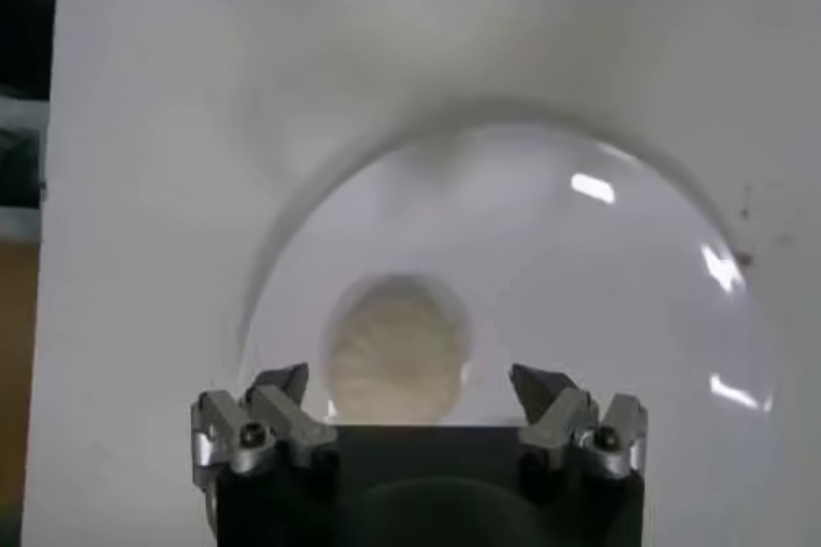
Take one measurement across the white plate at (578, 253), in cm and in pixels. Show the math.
Actual span ≈ 29.5 cm
Opposite edges: (304, 221), (772, 396)
Apparent span = √((772 - 304)² + (396 - 221)²) = 500 px
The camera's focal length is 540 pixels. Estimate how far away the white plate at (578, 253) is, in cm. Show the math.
Distance = focal length × actual span / apparent span = 540 × 29.5 / 500 = 31.9 cm
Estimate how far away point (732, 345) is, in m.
0.32
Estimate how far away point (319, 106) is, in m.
0.33
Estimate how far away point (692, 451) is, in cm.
31.9
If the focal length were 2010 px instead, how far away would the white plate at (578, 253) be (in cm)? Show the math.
Distance = focal length × actual span / apparent span = 2010 × 29.5 / 500 = 118.6 cm
